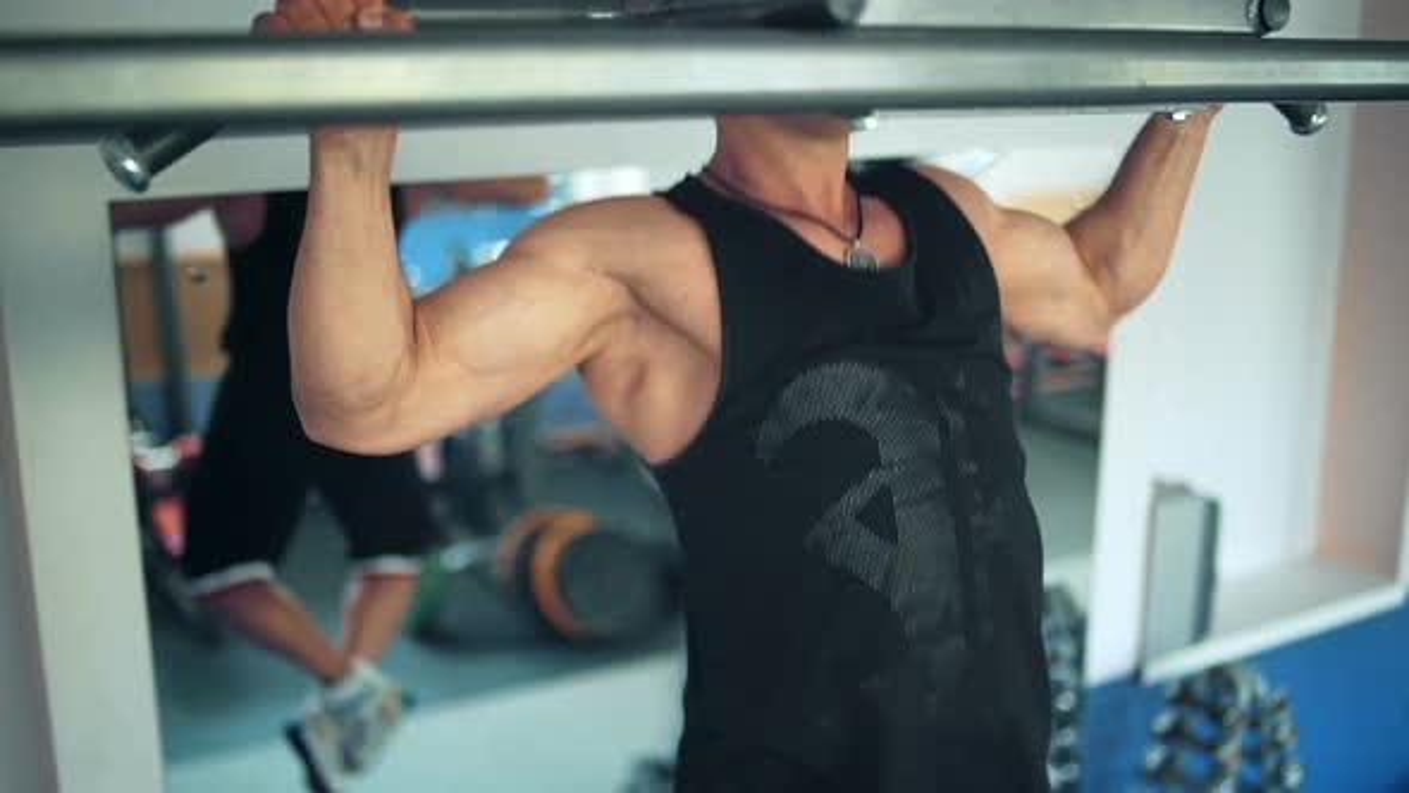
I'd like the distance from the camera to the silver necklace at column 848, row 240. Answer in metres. About 1.59 m.
